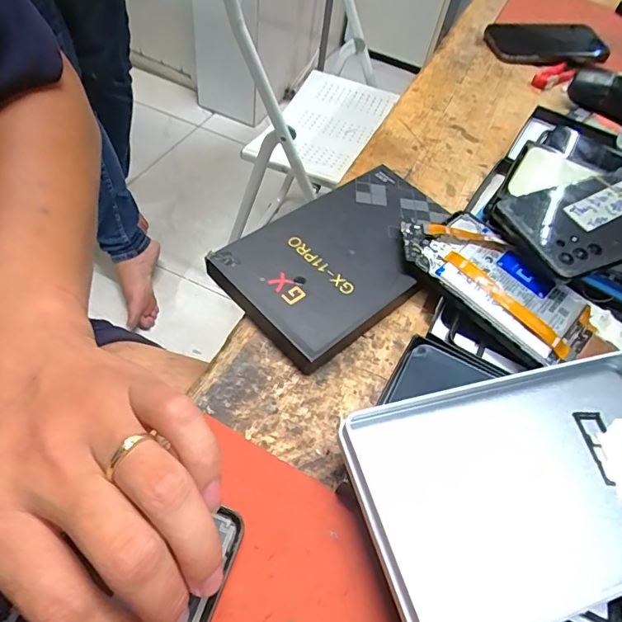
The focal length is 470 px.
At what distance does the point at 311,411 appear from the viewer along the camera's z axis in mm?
255

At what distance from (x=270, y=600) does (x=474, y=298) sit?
200mm

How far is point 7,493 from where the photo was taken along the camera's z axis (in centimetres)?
15.9

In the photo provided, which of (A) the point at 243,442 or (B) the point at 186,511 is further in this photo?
(A) the point at 243,442

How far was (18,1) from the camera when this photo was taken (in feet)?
0.931

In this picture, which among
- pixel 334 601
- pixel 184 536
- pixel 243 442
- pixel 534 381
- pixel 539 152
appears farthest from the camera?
pixel 539 152

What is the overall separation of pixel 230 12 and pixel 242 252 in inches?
19.77

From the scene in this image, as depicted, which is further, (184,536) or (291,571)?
(291,571)

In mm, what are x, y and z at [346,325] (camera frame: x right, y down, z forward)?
(20, 8, 269)

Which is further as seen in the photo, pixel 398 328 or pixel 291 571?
pixel 398 328

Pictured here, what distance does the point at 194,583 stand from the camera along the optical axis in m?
0.170

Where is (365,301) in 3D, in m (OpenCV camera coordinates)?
(0.033, -0.006, 0.281)

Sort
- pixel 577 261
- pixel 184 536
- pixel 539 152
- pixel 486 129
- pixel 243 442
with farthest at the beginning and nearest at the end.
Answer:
1. pixel 486 129
2. pixel 539 152
3. pixel 577 261
4. pixel 243 442
5. pixel 184 536

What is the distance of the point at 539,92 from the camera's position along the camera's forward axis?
1.585ft

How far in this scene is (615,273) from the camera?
12.56 inches

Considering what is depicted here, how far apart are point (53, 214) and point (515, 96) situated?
0.447 meters

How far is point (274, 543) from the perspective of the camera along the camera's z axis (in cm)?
20.8

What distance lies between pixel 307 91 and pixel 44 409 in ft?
3.499

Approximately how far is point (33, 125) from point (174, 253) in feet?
3.181

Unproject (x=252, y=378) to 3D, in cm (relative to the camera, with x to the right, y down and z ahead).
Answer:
(-3.3, 3.8, 26.2)

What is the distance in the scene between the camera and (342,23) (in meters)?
1.599

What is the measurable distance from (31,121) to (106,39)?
73.9 cm

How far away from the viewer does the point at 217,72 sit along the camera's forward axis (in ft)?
4.750
